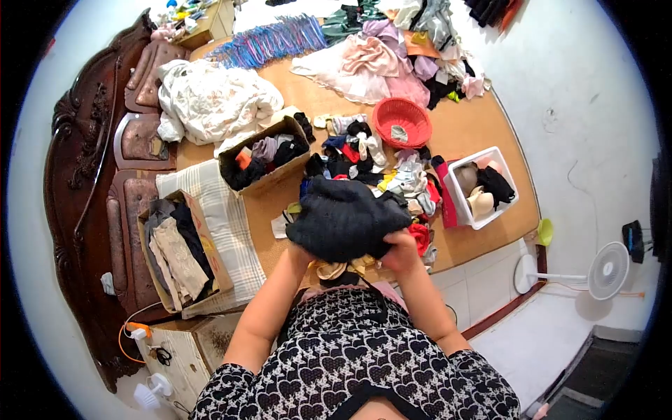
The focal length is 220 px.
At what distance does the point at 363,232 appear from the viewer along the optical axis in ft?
1.042

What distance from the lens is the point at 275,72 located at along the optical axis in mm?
1010

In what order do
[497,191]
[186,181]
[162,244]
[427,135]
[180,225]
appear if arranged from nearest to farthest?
[162,244], [180,225], [497,191], [186,181], [427,135]

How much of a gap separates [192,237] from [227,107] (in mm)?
620

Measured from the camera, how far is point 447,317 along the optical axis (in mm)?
347

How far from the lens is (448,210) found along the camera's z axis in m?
0.886

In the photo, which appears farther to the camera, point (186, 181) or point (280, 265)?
point (186, 181)

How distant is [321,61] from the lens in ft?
3.351

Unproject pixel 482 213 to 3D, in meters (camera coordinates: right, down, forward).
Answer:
(0.600, 0.026, 0.750)

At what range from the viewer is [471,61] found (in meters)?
1.022

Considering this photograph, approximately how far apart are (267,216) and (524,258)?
81.76 inches

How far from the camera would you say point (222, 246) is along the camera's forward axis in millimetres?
793

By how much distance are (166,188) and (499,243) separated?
1.706 m

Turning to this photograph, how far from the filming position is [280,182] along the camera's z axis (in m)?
0.828

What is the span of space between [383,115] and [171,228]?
104.9 centimetres

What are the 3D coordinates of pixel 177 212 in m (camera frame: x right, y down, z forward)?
(-0.596, 0.019, 0.648)

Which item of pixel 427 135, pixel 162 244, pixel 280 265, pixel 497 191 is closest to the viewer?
pixel 280 265

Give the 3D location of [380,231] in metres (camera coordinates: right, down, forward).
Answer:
(0.067, 0.037, 0.328)

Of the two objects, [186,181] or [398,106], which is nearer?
[186,181]

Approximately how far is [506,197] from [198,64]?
1.725 meters

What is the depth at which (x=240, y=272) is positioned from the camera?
2.590 feet

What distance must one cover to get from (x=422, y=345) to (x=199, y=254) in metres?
0.728

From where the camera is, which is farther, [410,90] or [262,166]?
[410,90]
